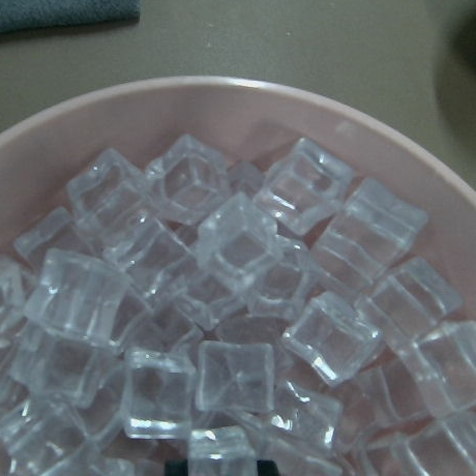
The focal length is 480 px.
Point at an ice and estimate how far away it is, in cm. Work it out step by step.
Location: (305, 185)
Edge pixels: (279, 220), (330, 155)
Span in the image = √((330 − 279)² + (220 − 155)²) = 83 px
Physical span ≈ 2.8 cm
Depth = focal length × physical span / span in the image = 480 × 2.8 / 83 = 16.2 cm
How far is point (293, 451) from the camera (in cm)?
16.0
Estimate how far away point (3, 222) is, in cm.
16.0
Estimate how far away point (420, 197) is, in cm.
15.7
